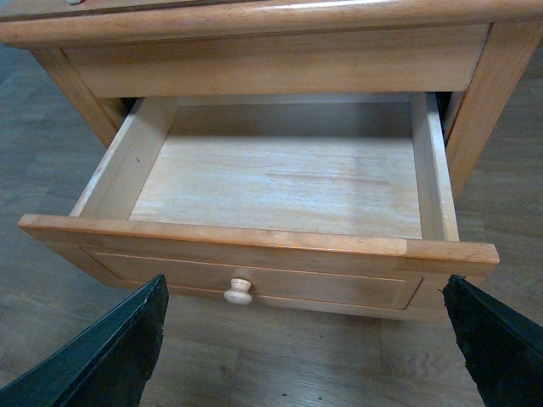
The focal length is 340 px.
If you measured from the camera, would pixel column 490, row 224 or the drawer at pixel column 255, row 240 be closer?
the drawer at pixel column 255, row 240

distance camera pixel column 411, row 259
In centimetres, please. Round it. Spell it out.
twenty-two centimetres

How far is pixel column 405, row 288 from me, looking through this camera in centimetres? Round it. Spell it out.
twenty-six centimetres

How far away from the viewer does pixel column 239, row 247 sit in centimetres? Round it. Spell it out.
twenty-five centimetres

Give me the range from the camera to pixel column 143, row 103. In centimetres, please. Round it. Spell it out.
forty-two centimetres

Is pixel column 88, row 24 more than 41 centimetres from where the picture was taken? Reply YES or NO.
NO

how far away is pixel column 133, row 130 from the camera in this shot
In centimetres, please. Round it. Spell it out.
forty centimetres

